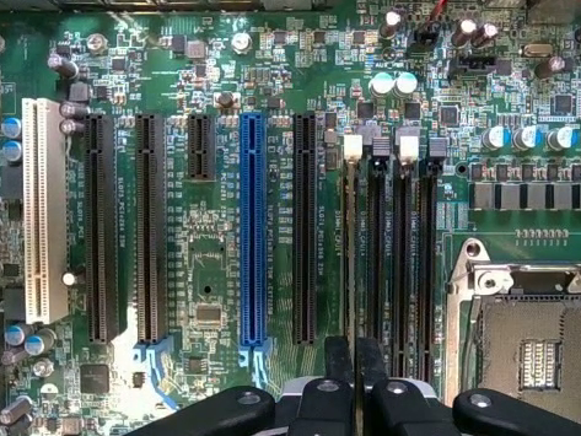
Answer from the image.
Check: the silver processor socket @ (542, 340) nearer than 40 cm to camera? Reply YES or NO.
YES
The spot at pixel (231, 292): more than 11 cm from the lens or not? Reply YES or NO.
YES
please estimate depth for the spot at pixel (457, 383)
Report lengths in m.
0.194 m
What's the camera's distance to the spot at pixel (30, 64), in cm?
20.1 cm
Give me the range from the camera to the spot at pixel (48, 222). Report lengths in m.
0.190 m
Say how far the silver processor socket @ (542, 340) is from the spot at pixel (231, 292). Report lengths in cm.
12.9 cm
